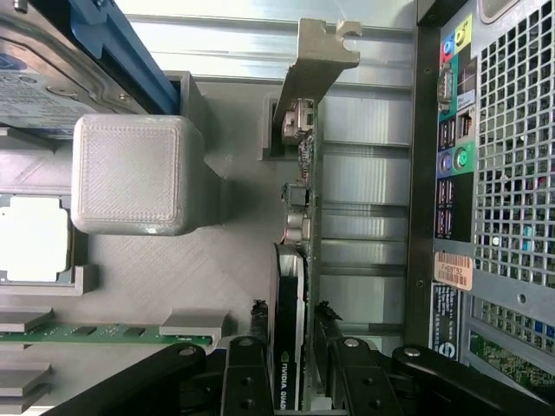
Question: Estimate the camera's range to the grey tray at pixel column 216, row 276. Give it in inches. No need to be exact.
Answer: I'd estimate 9 in.

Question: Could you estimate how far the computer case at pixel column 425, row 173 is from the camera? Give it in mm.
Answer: It's about 212 mm away.

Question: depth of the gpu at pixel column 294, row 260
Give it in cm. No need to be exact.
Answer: Its depth is about 15 cm.

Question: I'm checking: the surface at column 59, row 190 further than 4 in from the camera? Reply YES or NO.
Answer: YES

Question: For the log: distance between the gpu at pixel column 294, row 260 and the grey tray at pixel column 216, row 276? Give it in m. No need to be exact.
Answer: That's roughly 0.09 m.

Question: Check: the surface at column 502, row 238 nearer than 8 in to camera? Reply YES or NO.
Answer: YES

